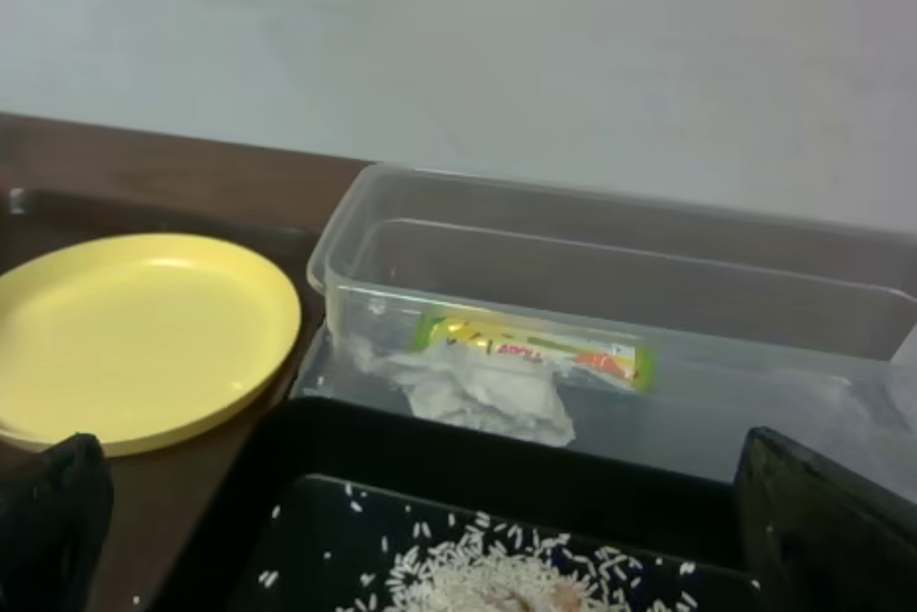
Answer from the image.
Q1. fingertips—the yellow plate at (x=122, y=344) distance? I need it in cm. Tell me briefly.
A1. It's 31.2 centimeters.

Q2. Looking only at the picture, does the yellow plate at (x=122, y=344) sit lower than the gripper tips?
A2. No.

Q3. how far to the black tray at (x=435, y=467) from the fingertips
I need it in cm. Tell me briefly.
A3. It's 19.7 centimeters.

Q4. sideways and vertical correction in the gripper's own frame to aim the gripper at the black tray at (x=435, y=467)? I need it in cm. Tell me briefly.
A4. The gripper should go 1.1 centimeters right and 13.1 centimeters down.

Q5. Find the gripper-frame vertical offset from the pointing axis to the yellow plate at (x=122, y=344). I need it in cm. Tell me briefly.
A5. It's 12.4 centimeters down in the gripper's frame.

